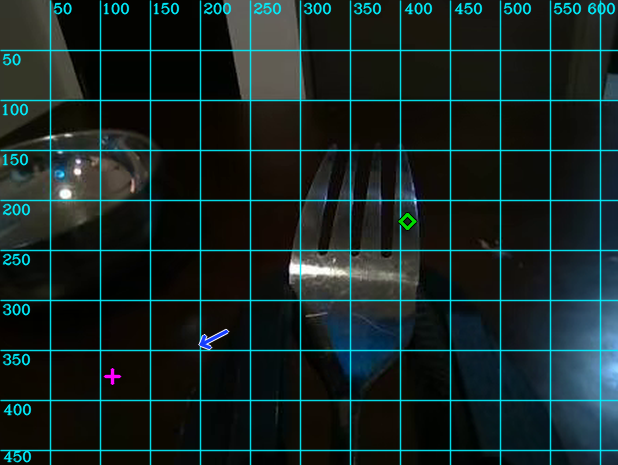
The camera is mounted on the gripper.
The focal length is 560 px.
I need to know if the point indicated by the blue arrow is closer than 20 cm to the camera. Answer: no
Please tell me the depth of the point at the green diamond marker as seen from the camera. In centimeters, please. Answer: In this image, the depth of the point at the green diamond marker is roughly 11.4 cm.
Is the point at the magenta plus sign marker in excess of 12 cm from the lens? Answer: yes
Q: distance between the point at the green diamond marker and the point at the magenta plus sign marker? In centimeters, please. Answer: The Euclidean distance from the point at the green diamond marker to the point at the magenta plus sign marker measures 22.2 cm.
